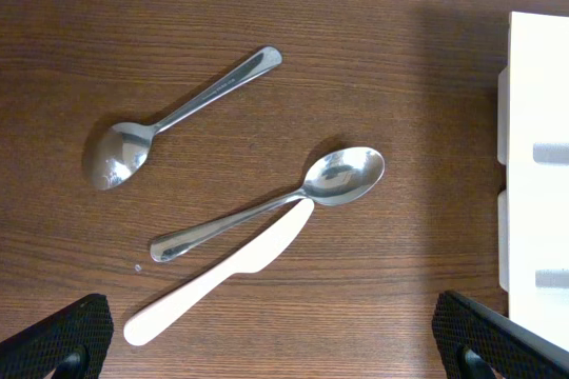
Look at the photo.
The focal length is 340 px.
Need the left-right offset of the spoon located at (342, 175) wrt the fingertips. Roughly is fine. Tell me briefly.
I'd say 6cm to the right.

how far left right up down to get on the pale plastic knife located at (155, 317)
Roughly is fine. Tell me briefly.
Move the gripper 9cm to the left and 13cm down.

Ignoring left-right and up-down, how far ahead of the fingers along the gripper's axis is the pale plastic knife? Roughly is fine. Tell me briefly.
12cm from the fingertips.

Is the spoon located at (342, 175) beyond where the jaws end up after a 12cm advance along their pointing direction?
Yes

